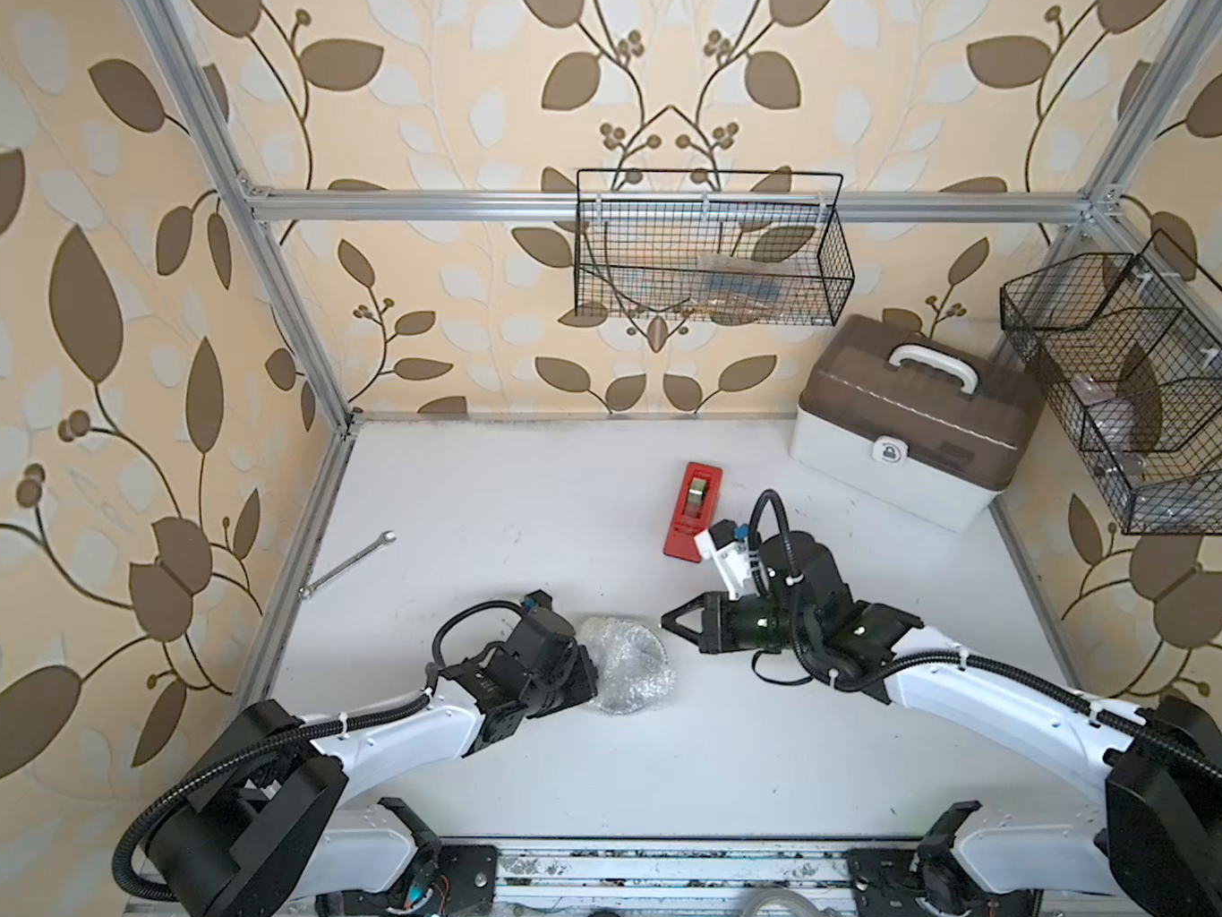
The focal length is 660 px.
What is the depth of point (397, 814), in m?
0.664
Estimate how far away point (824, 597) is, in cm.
63.0
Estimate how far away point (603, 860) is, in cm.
77.1
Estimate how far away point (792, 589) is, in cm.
61.9
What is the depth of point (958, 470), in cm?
95.8
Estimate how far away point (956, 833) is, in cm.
64.8
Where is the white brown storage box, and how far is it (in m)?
(932, 432), 0.927 m
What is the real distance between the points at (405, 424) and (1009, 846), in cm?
106.7
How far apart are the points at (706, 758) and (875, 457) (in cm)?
50.8
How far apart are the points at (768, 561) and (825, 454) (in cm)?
44.6
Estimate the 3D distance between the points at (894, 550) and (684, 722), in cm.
43.5
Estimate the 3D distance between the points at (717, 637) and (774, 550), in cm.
11.6
